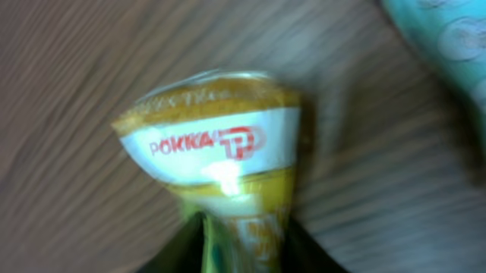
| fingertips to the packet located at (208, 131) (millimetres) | 43 |
